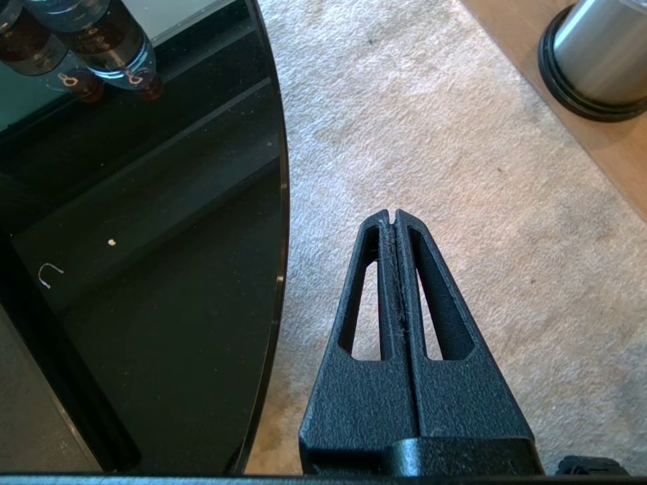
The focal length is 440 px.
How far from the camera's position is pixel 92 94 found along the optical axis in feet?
0.95

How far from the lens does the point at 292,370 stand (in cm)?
67.8

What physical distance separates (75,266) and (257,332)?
0.377 feet

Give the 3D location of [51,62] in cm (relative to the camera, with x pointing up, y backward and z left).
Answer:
(11.5, -29.5, 17.4)

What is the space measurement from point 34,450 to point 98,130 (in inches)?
7.32

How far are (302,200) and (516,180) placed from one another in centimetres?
35.9

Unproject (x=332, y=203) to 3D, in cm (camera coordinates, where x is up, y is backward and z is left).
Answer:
(6.4, -72.7, -1.5)

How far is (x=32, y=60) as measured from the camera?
11.60 inches

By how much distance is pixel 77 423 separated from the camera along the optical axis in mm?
242

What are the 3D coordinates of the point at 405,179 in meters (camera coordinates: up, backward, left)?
(0.104, -0.730, -0.136)

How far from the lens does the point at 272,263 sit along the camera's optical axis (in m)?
0.26

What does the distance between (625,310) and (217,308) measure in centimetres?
68.5

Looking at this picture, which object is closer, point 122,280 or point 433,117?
point 122,280

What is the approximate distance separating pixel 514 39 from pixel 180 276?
77.9 cm

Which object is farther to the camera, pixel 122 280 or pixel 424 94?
pixel 424 94

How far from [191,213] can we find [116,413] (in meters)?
0.12

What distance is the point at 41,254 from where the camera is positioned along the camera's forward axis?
270mm

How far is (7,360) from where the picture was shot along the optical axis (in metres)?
0.25

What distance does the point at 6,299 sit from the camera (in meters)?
0.26

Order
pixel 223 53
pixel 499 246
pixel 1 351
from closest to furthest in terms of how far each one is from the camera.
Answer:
1. pixel 1 351
2. pixel 223 53
3. pixel 499 246

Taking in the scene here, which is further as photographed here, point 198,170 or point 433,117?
point 433,117

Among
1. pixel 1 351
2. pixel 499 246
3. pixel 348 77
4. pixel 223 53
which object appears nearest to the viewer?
pixel 1 351

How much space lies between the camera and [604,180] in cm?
71.4
